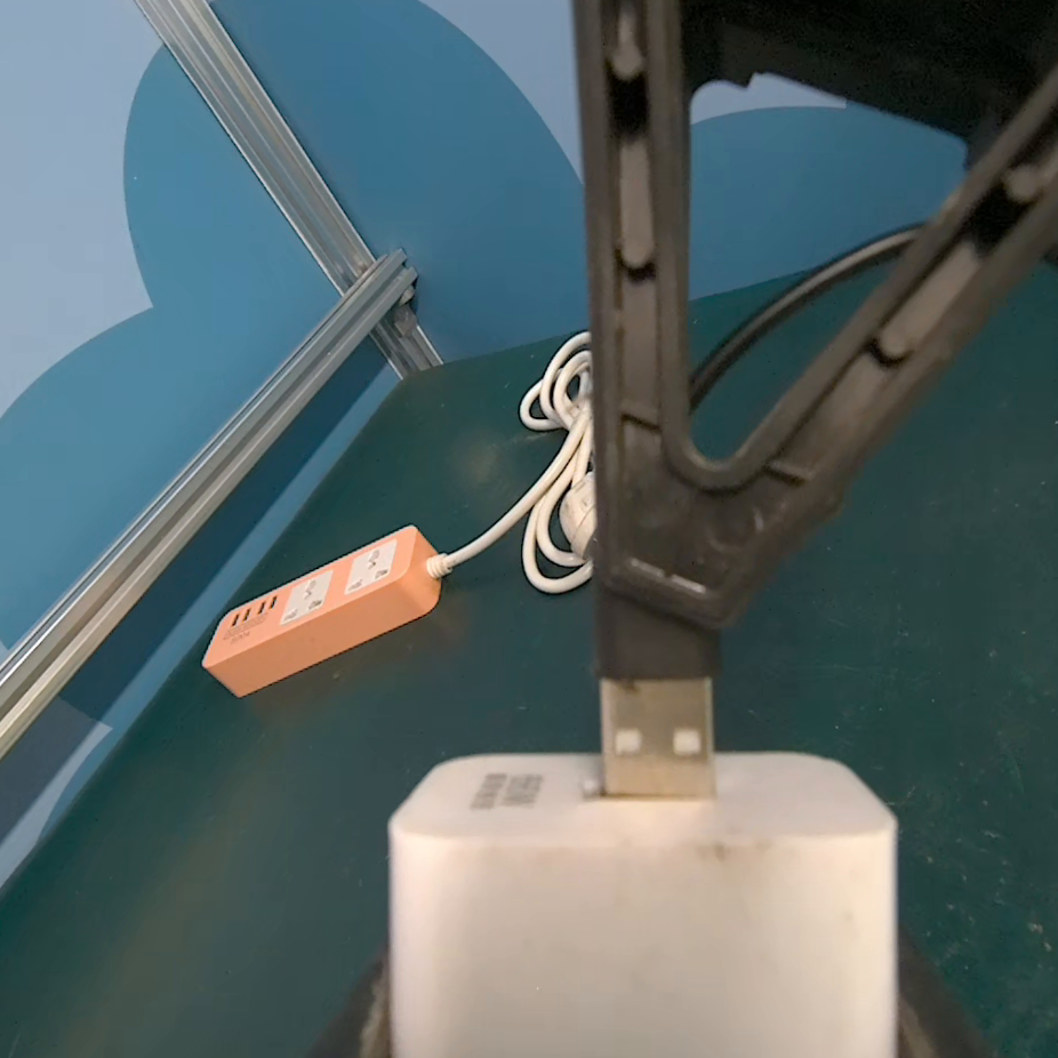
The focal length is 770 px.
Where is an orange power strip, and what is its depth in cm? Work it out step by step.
Pixel: (373, 590)
Endpoints: (206, 670), (425, 566)
Size in the image = √((425 − 206)² + (670 − 566)²) = 242 px
Physical size ≈ 15.0 cm
Depth = focal length × physical size / size in the image = 770 × 15.0 / 242 = 47.7 cm
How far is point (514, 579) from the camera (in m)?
0.430
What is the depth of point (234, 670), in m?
0.462
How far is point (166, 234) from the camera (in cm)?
59.2
